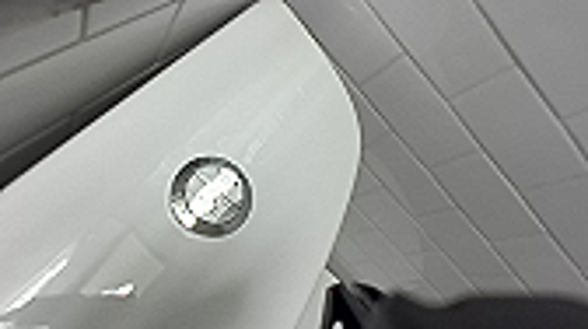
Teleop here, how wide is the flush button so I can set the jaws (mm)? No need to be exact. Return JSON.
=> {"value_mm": 58}
